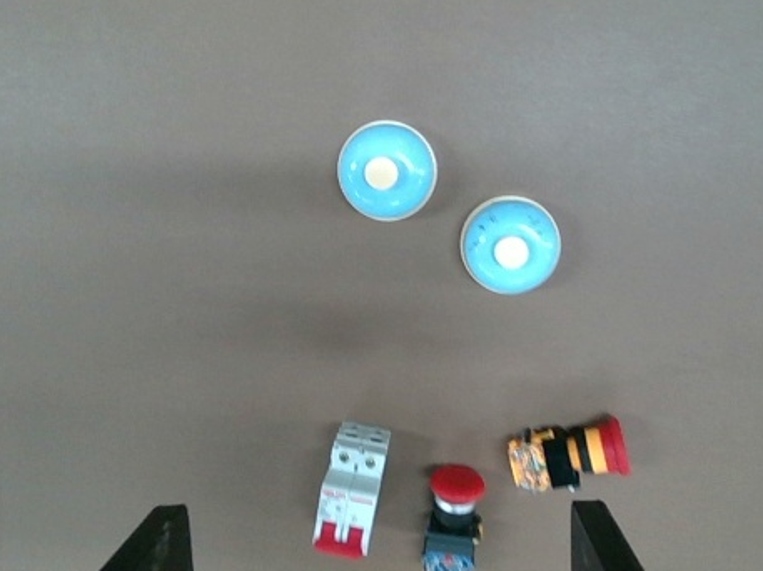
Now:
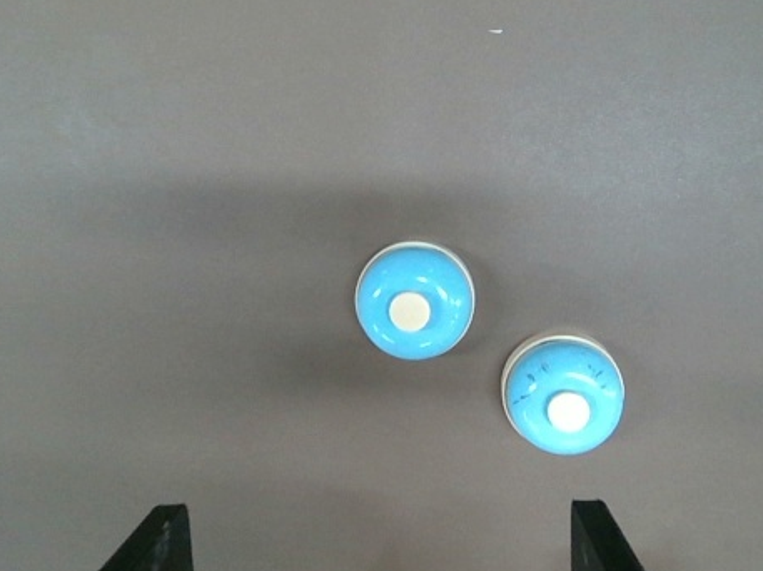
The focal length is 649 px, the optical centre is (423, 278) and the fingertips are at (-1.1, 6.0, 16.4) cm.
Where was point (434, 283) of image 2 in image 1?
[401, 150]
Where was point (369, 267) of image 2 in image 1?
[349, 141]
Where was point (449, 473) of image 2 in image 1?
[419, 318]
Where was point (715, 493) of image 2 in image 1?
[637, 324]
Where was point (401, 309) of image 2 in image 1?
[374, 172]
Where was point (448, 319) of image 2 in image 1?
[414, 184]
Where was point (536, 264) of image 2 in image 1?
[487, 139]
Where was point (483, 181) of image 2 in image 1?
[442, 69]
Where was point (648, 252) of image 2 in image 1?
[579, 126]
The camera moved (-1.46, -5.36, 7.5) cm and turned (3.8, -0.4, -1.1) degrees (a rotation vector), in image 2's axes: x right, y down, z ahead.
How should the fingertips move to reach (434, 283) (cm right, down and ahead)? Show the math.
Same point in image 1: (401, 150)
Lens distortion: small
With the camera's turn undone = (401, 150) rotated by (-3.8, 0.4, 1.1) degrees = (408, 194)
Shift in y = 194 - 283 = -89 px
Pixels from centre = 194 - 278 = -84 px
Depth = (focal length * move down - pixels from centre * move ahead) / shift = (649 * (-5.36) - (-84) * 7.5) / (-89) = (-3478.64 - (-630)) / (-89) = -2848.64 / (-89) = 32.0 cm
Right of the camera = (x - centre x) * depth / focal length = (434 - 423) * 32.0 / 649 = 0.5 cm
Down from the camera = (y - centre y) * depth / focal length = (283 - 278) * 32.0 / 649 = 0.2 cm
From the fingertips = (right, down, depth) - fingertips = (0.5, 0.2, 32.0) - (-1.1, 6.0, 16.4) = (1.6, -5.8, 15.6) cm
Would closing now pinch that exact spot? no
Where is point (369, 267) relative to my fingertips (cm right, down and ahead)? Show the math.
Same point in image 1: (349, 141)
Lens distortion: small
With the camera's turn undone = (349, 141) rotated by (-3.8, 0.4, 1.1) degrees = (357, 184)
Shift in y = 184 - 267 = -83 px
Pixels from centre = 184 - 278 = -94 px
Depth = (focal length * move down - pixels from centre * move ahead) / shift = (649 * (-5.36) - (-94) * 7.5) / (-83) = (-3478.64 - (-705)) / (-83) = -2773.64 / (-83) = 33.4 cm
Right of the camera = (x - centre x) * depth / focal length = (369 - 423) * 33.4 / 649 = -2.8 cm
Down from the camera = (y - centre y) * depth / focal length = (267 - 278) * 33.4 / 649 = -0.6 cm
From the fingertips = (right, down, depth) - fingertips = (-2.8, -0.6, 33.4) - (-1.1, 6.0, 16.4) = (-1.7, -6.6, 17.0) cm
Would closing now pinch that exact spot? no
